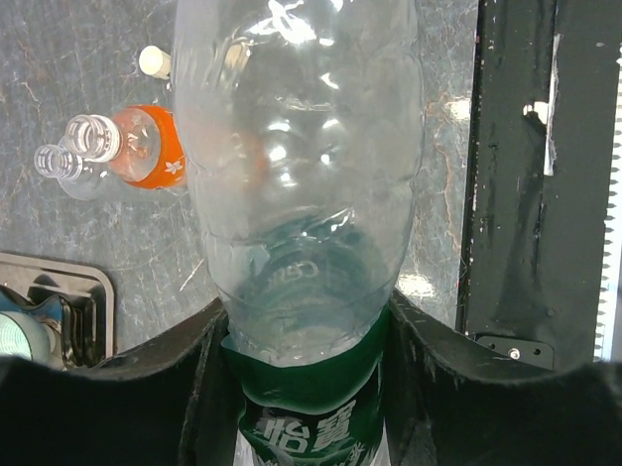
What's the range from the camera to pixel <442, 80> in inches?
15.0 in.

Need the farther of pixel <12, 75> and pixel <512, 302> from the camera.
Pixel <12, 75>, I'd say.

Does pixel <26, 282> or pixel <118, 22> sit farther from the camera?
Pixel <26, 282> is the farther one.

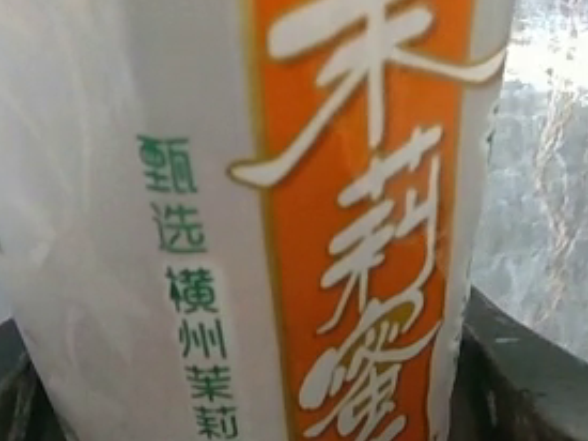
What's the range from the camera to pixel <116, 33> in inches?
2.1 in.

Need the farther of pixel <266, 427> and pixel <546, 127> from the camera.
Pixel <546, 127>, I'd say.

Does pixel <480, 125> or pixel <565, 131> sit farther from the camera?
Pixel <565, 131> is the farther one.

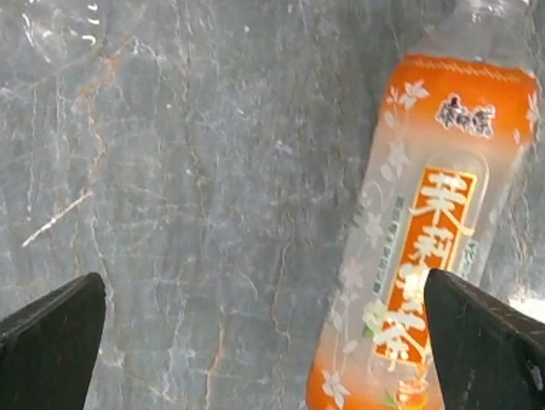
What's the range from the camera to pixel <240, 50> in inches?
12.1 in.

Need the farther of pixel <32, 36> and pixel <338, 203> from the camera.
Pixel <32, 36>, I'd say.

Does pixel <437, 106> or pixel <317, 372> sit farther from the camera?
Pixel <317, 372> is the farther one.

